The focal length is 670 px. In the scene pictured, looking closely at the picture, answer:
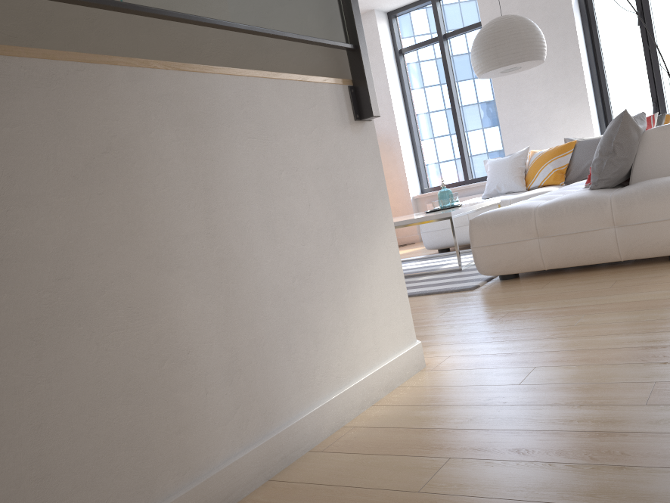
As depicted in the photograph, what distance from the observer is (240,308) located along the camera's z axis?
5.54 ft

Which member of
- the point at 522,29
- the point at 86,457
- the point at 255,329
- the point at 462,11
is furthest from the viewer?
the point at 462,11

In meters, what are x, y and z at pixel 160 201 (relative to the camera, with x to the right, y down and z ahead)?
(-0.40, -0.11, 1.51)

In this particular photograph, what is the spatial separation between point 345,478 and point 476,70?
181 inches

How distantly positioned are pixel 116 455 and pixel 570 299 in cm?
241

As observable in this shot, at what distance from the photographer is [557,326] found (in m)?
2.68

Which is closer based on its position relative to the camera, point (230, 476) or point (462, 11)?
point (230, 476)

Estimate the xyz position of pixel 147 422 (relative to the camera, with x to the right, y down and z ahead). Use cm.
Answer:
(-40, 36, 140)

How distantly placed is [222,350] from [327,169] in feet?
2.45

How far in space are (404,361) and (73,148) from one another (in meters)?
1.39

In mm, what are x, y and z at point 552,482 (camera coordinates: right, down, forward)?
(442, 469, 1369)

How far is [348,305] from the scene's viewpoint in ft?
6.91

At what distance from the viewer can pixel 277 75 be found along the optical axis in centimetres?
196

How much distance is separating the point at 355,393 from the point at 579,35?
659 centimetres

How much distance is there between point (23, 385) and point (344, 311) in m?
1.08

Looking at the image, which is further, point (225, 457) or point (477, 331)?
point (477, 331)

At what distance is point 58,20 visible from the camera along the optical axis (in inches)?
85.8

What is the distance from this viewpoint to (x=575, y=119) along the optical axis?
7.49 m

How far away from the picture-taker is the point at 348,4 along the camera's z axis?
89.6 inches

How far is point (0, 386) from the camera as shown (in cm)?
115

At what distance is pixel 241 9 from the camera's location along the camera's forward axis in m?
1.81

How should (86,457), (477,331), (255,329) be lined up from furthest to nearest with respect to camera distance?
(477,331), (255,329), (86,457)

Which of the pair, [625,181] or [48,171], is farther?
[625,181]
